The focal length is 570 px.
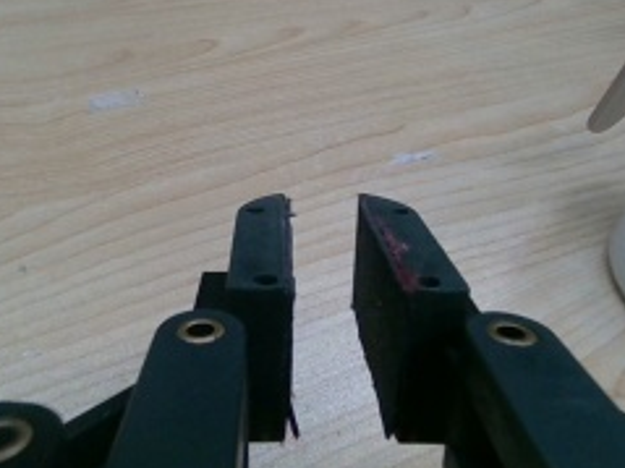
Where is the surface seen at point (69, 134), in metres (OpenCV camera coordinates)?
(-0.094, -0.038, 0.210)

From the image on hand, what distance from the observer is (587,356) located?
0.568ft

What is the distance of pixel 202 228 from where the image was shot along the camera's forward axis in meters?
0.186

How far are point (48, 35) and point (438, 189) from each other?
195mm

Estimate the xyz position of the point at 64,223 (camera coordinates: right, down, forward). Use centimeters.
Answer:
(-8.1, -0.3, 17.8)

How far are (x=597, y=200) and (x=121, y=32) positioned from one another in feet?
0.741

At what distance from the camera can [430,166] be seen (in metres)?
0.229

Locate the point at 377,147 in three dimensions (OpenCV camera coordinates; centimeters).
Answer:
(2.6, -3.5, 23.2)

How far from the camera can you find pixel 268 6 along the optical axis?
0.313 metres

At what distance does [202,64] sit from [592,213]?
0.176m

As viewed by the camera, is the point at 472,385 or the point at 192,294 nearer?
the point at 472,385

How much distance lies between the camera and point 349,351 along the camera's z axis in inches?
6.38

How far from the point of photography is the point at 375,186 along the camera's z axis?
21.4 cm

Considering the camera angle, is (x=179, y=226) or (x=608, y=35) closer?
(x=179, y=226)

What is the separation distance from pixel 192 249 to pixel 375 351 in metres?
0.101

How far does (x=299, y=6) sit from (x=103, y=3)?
0.354ft

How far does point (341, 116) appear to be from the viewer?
24.5 centimetres

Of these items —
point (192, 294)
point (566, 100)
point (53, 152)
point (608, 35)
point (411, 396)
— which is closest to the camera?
point (411, 396)

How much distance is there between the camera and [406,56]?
0.292 meters

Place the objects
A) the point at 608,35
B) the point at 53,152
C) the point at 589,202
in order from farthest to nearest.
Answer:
the point at 608,35 > the point at 589,202 > the point at 53,152

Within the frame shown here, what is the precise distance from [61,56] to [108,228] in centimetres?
11.5

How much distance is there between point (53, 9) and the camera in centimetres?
27.8

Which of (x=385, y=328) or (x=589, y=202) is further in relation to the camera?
(x=589, y=202)
